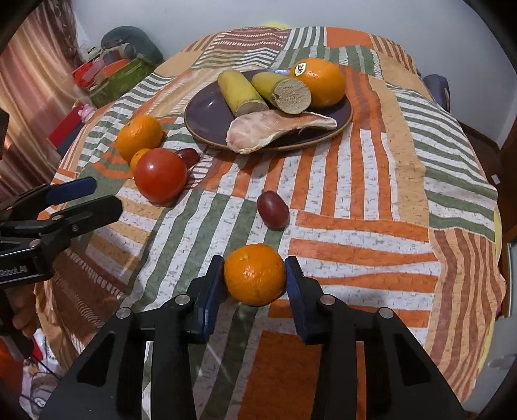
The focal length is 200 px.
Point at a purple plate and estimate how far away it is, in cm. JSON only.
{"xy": [209, 117], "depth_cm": 21.1}
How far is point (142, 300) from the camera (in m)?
0.120
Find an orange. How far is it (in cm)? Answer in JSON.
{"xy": [254, 268], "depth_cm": 10.2}
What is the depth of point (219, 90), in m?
0.237
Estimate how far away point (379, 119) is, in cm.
17.7
